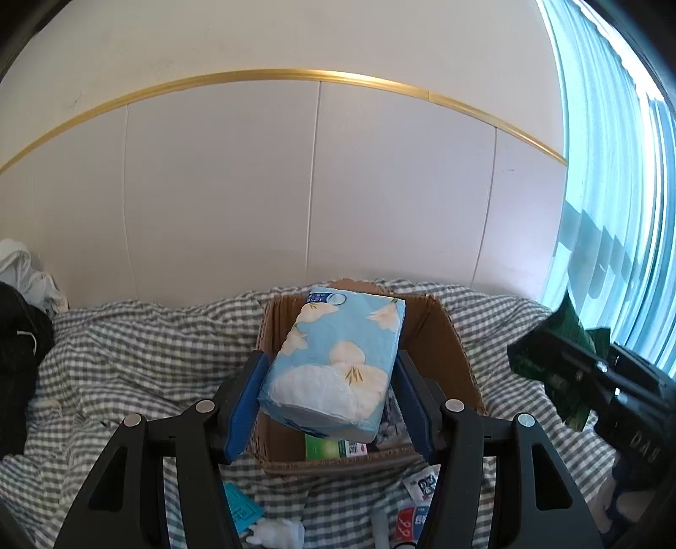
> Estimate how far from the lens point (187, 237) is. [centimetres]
44.5 centimetres.
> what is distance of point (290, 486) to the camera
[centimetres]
28.9 centimetres.
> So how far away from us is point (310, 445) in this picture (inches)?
11.0 inches.
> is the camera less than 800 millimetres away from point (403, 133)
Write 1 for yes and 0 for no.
1
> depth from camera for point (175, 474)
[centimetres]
24.7 centimetres.
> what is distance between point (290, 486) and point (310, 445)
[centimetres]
9.5 centimetres.
